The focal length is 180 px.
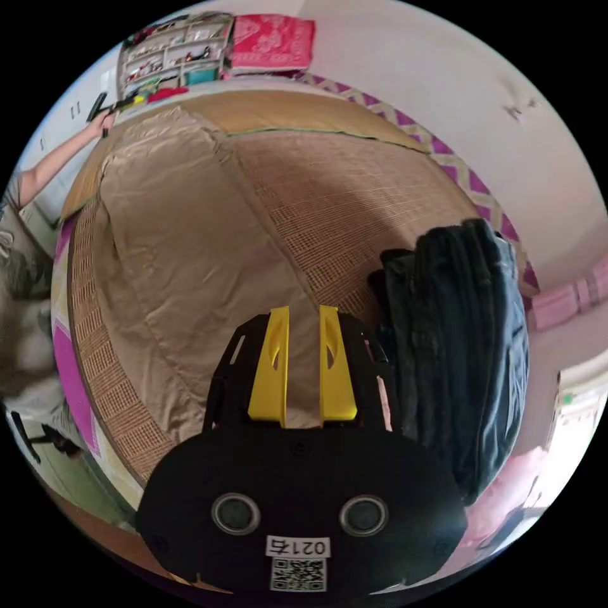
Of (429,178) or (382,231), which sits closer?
(382,231)

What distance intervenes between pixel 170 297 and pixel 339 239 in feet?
0.866

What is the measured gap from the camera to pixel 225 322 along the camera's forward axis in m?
0.204

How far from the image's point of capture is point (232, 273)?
0.220m

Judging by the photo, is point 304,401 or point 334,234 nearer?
point 304,401

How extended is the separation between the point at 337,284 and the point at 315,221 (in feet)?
0.382

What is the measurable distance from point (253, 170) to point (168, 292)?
10.80 inches

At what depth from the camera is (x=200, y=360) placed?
185 mm

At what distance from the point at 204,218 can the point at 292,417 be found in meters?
0.300

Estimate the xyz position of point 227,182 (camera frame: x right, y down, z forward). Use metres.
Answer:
(-0.140, -0.228, 0.255)

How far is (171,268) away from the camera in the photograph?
0.646 ft

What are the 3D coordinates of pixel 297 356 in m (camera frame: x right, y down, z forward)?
(-0.011, 0.055, 0.215)

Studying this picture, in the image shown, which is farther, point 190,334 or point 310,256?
point 310,256

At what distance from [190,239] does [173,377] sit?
18.4 cm

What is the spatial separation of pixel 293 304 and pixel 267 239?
105mm

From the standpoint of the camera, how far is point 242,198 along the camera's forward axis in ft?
0.836

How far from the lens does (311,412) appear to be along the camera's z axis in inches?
7.97

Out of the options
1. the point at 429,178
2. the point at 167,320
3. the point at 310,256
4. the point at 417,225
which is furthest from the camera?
the point at 429,178

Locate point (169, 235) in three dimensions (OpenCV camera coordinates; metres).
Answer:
(-0.198, -0.109, 0.204)

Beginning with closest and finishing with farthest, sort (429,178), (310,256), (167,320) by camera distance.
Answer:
(167,320) < (310,256) < (429,178)

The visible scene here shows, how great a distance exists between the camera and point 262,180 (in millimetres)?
278

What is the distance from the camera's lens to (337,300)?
0.252 m

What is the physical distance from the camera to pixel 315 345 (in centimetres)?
22.5
